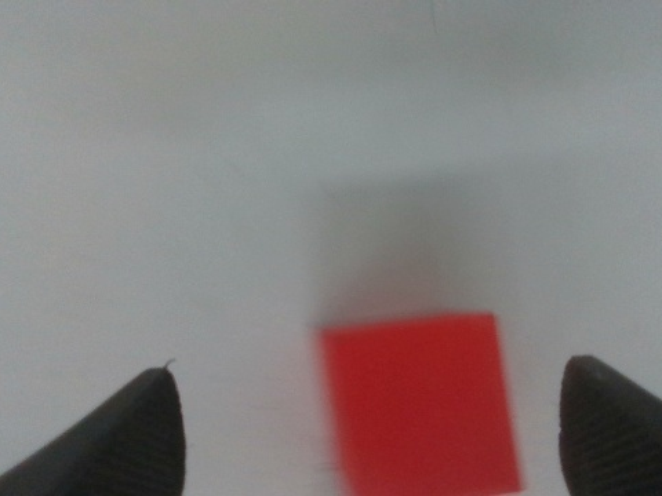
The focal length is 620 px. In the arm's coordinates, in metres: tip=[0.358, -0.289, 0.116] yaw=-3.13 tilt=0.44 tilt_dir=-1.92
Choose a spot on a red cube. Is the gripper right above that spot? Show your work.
Red cube: pixel (417, 387)
Spot straight below the gripper: (337, 372)
Gap right in the picture ≈ 0.021 m
Gap up in the picture ≈ -0.004 m
Picture right, in the arm's axes = (cos(yaw), sin(yaw)) = (cos(-3.13), sin(-3.13)) = (-1.000, -0.012)
Picture up, in the arm's axes = (-sin(yaw), cos(yaw)) = (0.012, -1.000)
Move = gap right × picture right + gap up × picture up = 0.021 × (-1.000, -0.012) + (-0.004) × (0.012, -1.000) = (-0.021, 0.004) m
Goal = tip + move = (0.358, -0.289) + (-0.021, 0.004) = (0.337, -0.285) m
Length of the move = √((-0.021)² + 0.004²) = 0.021 m
Lined up (within 0.02 m)? 0.021 ≥ 0.02, so no
